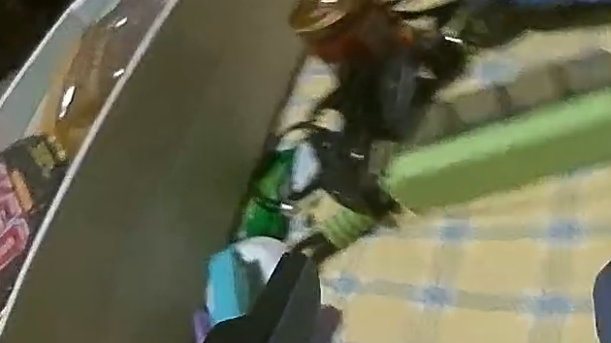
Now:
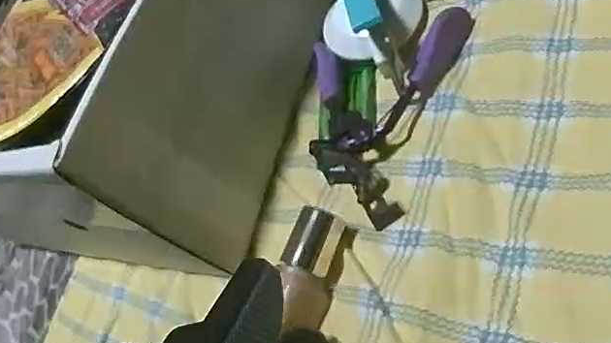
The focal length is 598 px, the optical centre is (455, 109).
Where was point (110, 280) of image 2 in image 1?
out of view
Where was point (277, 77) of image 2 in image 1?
[165, 338]
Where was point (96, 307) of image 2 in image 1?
out of view
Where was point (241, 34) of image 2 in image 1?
[122, 306]
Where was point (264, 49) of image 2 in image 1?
[147, 315]
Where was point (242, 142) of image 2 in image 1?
out of view
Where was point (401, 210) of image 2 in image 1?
out of view
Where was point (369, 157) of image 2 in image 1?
out of view
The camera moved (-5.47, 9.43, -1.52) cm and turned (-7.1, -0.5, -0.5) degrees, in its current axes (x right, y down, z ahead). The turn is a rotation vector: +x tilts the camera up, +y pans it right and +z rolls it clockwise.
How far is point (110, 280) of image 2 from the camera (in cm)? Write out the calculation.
Same point in image 1: out of view, so can't triangulate
Depth ≈ 29.5 cm
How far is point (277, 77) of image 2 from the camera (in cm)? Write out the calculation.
Same point in image 1: (165, 338)
Lens distortion: too large to triangulate
Depth ≈ 28.0 cm
